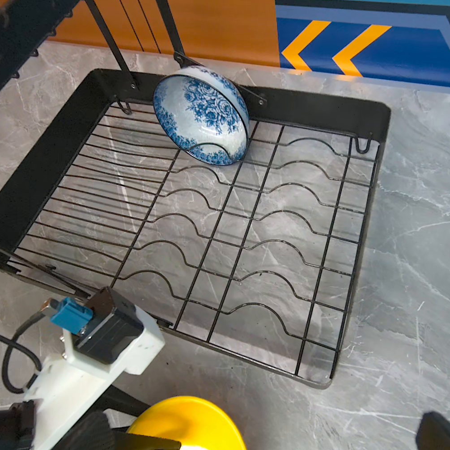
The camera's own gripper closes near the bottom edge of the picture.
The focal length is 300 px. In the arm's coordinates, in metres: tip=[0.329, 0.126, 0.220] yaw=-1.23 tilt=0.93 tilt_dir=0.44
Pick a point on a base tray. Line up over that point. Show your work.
Base tray: at (23, 181)
Spot straight below the gripper: (295, 416)
Offset right in the picture ≈ -0.316 m
Offset up in the picture ≈ 0.243 m
Picture right, in the arm's axes = (cos(yaw), sin(yaw)) = (cos(-1.23), sin(-1.23)) = (0.334, -0.942)
Picture up, in the arm's axes = (-sin(yaw), cos(yaw)) = (0.942, 0.334)
Move = offset right × picture right + offset up × picture up = -0.316 × (0.334, -0.942) + 0.243 × (0.942, 0.334) = (0.123, 0.379) m
New position = tip + move = (0.329, 0.126) + (0.123, 0.379) = (0.452, 0.505) m
Length of the move = √(0.123² + 0.379²) = 0.398 m
Lined up before the move (within 0.02 m)? 0.398 ≥ 0.02, so no
